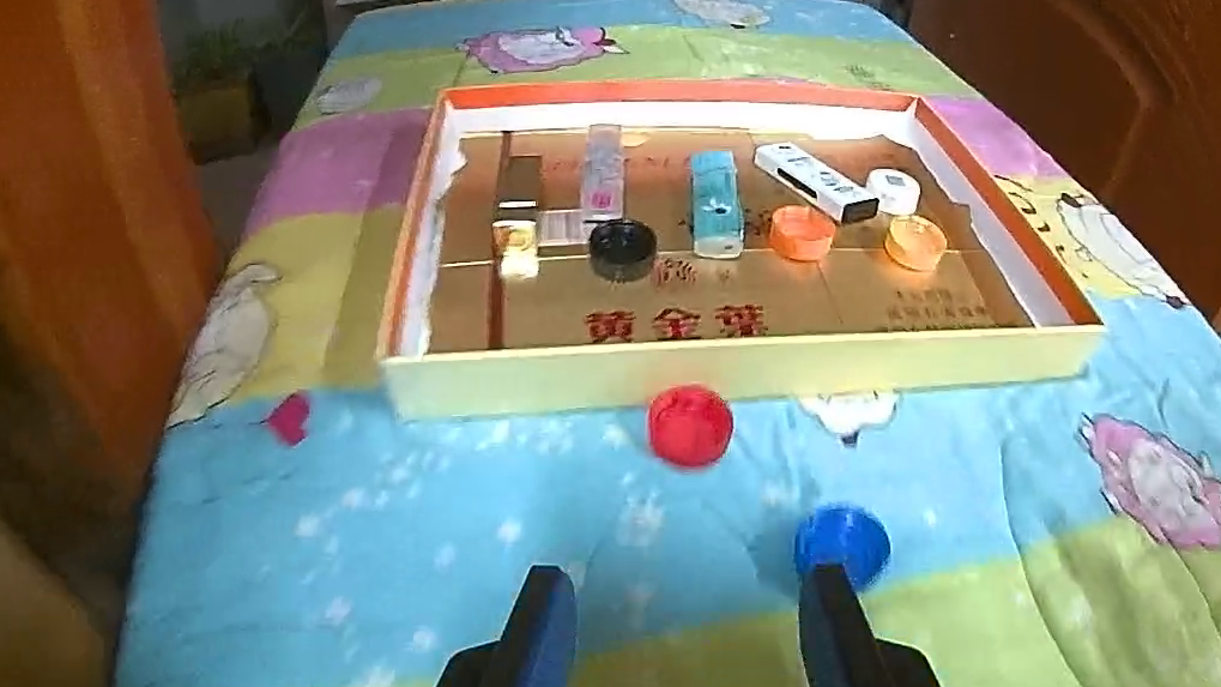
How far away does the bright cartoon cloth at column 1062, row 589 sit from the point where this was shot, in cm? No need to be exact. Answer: 23 cm
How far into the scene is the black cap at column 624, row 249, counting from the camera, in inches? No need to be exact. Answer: 12 in
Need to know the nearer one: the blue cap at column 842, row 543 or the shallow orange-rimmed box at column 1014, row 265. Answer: the blue cap
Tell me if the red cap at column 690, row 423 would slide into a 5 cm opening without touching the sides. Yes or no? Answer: yes
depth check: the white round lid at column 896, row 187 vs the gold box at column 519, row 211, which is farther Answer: the white round lid
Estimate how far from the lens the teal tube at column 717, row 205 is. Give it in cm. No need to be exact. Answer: 34 cm
